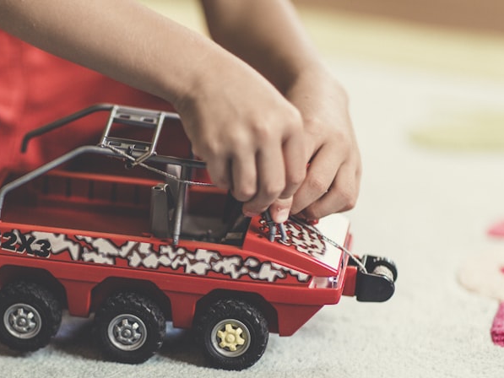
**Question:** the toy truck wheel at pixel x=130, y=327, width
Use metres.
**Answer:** 0.049 metres.

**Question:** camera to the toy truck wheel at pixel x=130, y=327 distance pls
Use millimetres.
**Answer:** 928 millimetres.

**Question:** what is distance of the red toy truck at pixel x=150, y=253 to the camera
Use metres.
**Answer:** 0.910 metres.

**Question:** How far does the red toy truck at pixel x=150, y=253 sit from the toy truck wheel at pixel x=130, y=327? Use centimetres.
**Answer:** 5.5 centimetres.

